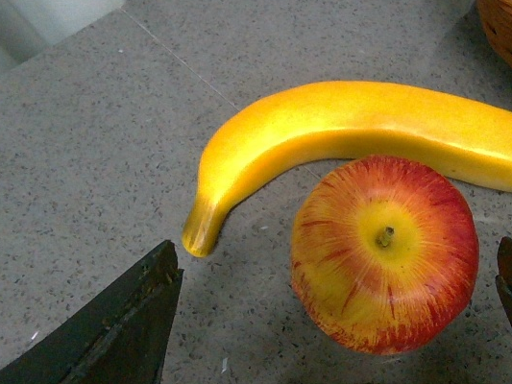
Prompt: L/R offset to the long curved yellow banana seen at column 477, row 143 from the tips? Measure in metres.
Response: Right 0.075 metres.

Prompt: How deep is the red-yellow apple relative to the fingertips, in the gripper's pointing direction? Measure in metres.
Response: Approx. 0.020 metres.

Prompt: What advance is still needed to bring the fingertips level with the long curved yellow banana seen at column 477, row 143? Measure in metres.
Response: Approx. 0.079 metres.

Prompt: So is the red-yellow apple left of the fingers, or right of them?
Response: Right.

